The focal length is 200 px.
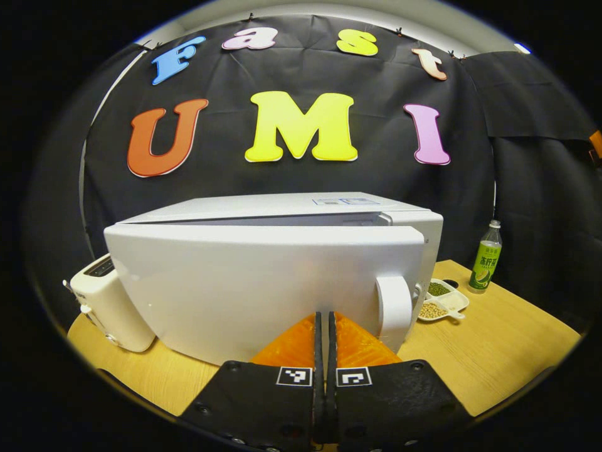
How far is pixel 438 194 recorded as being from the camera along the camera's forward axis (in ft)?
1.918

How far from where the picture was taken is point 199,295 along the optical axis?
140 mm

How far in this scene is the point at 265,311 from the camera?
0.458ft

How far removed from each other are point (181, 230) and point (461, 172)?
2.772 ft

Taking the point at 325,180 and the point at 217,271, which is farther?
the point at 325,180

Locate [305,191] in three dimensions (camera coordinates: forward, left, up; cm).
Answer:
(57.2, -1.0, 11.2)

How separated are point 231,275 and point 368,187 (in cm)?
54.1

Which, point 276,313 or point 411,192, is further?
point 411,192

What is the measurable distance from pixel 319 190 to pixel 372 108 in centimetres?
38.3

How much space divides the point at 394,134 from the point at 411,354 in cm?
68.5

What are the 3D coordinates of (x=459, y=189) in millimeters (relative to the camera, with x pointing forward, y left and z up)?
(567, -587, 164)

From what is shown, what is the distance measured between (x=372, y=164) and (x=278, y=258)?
1.814 feet

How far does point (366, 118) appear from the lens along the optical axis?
0.548 metres

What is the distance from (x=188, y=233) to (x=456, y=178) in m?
0.814

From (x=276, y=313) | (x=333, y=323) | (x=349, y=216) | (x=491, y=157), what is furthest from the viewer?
(x=491, y=157)

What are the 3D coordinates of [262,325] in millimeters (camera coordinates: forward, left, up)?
(144, 35, -91)

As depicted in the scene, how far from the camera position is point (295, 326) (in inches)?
4.57

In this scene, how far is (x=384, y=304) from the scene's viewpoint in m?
0.111

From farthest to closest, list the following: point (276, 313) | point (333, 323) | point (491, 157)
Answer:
point (491, 157), point (276, 313), point (333, 323)

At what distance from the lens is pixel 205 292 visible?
138 millimetres

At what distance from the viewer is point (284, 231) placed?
13.3 centimetres

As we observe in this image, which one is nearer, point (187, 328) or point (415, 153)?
point (187, 328)

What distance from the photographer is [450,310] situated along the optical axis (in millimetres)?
281
